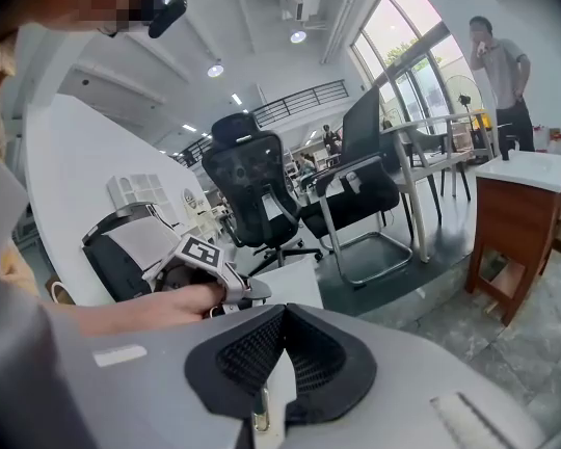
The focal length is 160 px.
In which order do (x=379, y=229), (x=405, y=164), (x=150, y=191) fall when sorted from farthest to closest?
(x=150, y=191) > (x=379, y=229) > (x=405, y=164)

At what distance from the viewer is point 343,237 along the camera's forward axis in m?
1.34

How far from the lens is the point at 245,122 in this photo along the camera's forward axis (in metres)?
0.78

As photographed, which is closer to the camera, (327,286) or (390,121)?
(327,286)

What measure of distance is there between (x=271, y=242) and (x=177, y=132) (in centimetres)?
635.7

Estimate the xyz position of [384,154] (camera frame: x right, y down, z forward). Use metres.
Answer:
(0.443, -0.301, 0.557)

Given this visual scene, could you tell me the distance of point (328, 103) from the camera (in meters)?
4.48

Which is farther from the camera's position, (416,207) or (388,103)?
(388,103)

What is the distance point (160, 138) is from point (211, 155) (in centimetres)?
627.1

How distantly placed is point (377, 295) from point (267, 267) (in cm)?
96.8

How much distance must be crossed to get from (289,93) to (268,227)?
5966mm

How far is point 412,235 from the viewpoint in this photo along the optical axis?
876mm

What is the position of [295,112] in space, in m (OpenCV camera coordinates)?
(0.498, -3.854, 4.705)

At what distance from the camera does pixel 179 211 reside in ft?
9.11

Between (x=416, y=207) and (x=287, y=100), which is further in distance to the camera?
(x=287, y=100)

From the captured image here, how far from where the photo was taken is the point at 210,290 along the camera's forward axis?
171mm

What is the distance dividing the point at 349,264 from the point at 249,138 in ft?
3.25

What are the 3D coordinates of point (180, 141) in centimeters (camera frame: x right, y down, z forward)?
(-378.8, -311.2, 493.7)

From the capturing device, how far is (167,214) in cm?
241.3

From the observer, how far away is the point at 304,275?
360mm

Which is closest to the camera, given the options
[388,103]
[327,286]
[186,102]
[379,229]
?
[327,286]

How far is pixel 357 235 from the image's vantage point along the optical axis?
4.161 feet

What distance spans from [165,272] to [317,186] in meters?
0.56
